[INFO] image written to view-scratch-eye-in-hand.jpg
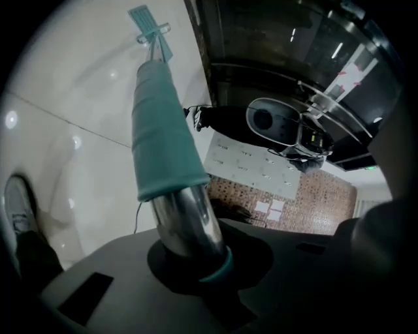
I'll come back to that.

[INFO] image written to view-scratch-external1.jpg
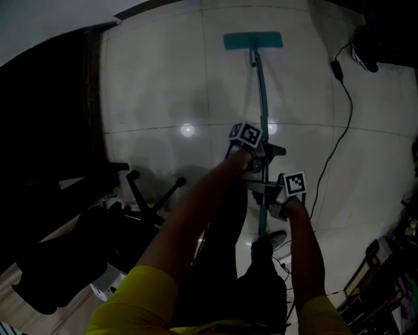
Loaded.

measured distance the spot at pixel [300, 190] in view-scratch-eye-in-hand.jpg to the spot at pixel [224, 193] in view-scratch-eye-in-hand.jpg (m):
1.93
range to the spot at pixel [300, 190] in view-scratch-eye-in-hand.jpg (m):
1.88
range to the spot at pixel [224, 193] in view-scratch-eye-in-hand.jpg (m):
1.95
